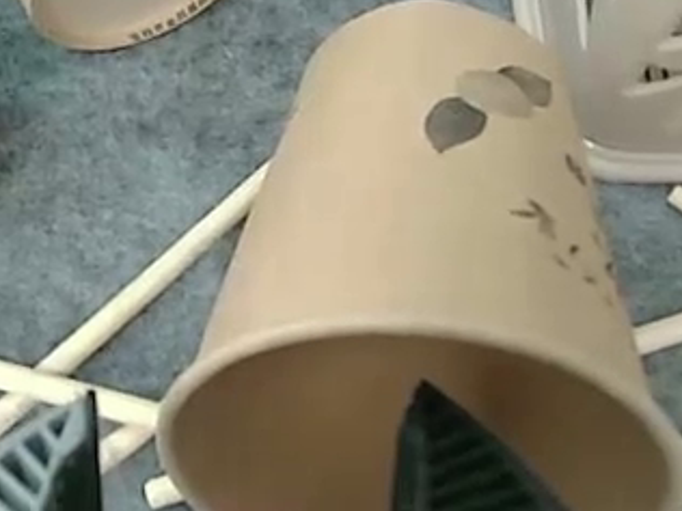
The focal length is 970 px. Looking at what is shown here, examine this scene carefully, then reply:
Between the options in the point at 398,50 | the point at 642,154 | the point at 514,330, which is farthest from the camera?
the point at 642,154

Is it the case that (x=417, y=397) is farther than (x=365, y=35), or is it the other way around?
(x=365, y=35)

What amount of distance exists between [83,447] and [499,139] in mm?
73

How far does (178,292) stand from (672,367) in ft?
0.31

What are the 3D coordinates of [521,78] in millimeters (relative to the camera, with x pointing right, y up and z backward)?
(28, 28, -159)

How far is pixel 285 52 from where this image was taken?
210 millimetres

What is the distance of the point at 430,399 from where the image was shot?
5.01 inches

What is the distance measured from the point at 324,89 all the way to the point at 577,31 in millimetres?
57

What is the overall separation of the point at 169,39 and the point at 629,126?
3.72 inches

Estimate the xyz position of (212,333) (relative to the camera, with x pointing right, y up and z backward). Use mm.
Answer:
(-18, -11, -133)

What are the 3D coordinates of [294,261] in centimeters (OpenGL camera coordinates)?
(-0.6, -0.1, -12.8)

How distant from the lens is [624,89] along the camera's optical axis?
187mm

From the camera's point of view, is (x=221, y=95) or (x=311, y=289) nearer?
(x=311, y=289)

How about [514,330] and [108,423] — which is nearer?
[514,330]

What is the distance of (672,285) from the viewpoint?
19.8 cm

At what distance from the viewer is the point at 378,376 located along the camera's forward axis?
178mm

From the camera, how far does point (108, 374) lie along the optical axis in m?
0.18

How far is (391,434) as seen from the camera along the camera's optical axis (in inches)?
6.85

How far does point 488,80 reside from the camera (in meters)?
0.15

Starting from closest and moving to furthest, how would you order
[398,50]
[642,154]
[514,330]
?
[514,330]
[398,50]
[642,154]

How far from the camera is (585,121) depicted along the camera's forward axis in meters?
0.20

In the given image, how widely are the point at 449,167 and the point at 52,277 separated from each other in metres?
0.09

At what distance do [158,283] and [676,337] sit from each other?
0.316 ft
